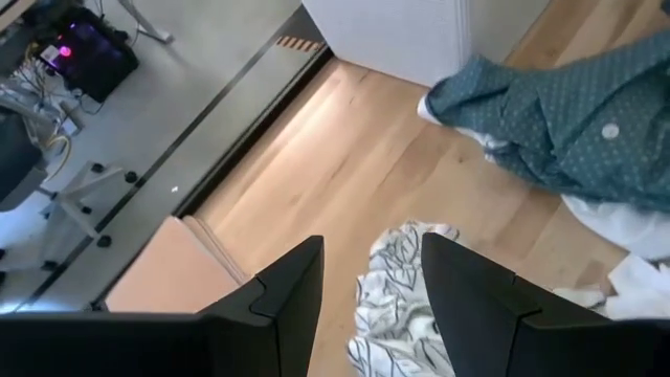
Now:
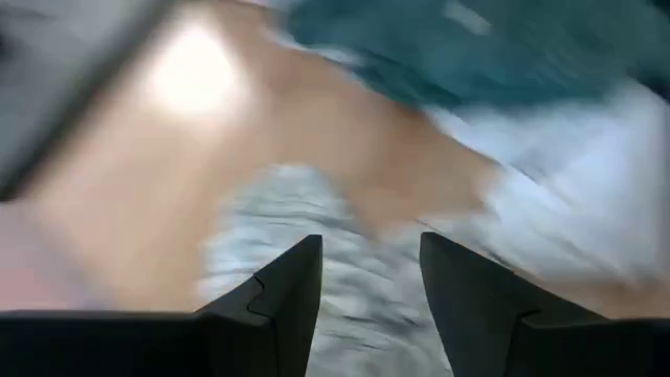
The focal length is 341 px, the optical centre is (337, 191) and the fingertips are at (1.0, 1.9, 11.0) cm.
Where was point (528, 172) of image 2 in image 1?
[659, 264]
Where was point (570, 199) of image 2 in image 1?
out of view
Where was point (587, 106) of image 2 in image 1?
out of view
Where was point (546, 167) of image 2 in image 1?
out of view
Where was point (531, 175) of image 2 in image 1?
[659, 266]
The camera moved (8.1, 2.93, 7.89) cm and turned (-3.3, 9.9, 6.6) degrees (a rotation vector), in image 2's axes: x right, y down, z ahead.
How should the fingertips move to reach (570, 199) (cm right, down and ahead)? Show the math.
Match in image 1: out of view, so can't triangulate
Depth by eye ≈ 21.9 cm
Right of the camera = (x - centre x) × depth / focal length = (570 - 337) × 21.9 / 341 = 15.0 cm
Down from the camera = (y - centre y) × depth / focal length = (199 - 191) × 21.9 / 341 = 0.5 cm
From the fingertips = (right, down, depth) - fingertips = (15.0, 0.5, 21.9) - (1.0, 1.9, 11.0) = (14.0, -1.4, 10.9) cm
Would closing now pinch that exact spot? no
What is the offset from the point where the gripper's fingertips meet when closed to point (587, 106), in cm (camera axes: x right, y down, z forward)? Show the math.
Match in image 1: out of view, so can't triangulate
Depth by eye ≈ 22.4 cm
Right of the camera ≈ 16.7 cm
Down from the camera ≈ -5.7 cm
From the fingertips = (right, down, depth) - fingertips = (16.7, -5.7, 22.4) - (1.0, 1.9, 11.0) = (15.7, -7.6, 11.4) cm
Would closing now pinch that exact spot? no
